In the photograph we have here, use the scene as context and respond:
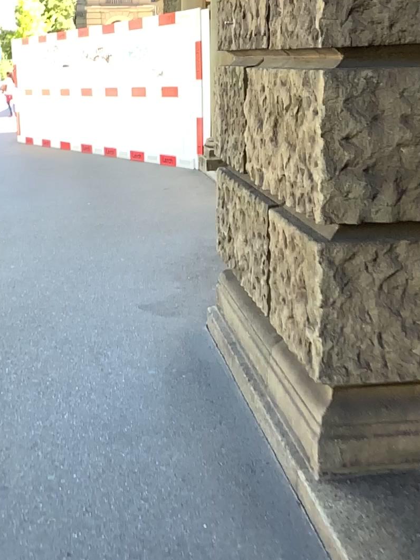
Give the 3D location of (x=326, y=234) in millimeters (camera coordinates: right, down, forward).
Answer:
(344, -136, 2518)

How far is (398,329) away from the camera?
264 cm

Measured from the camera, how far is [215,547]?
2.51 m

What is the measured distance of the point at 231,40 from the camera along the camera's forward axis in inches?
143

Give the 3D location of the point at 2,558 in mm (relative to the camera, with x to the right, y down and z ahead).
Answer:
(-605, 810, 2476)

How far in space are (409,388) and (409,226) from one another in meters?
0.53

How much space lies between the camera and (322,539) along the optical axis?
2.45m

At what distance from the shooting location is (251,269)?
3579mm

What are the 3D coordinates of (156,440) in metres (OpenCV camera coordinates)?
(-0.20, 0.60, 3.20)

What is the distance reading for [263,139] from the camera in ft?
10.4

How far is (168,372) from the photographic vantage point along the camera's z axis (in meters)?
3.89

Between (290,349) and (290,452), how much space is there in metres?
0.36

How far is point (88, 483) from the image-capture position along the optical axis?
9.47 feet

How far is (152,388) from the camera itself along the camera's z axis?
3.70 meters
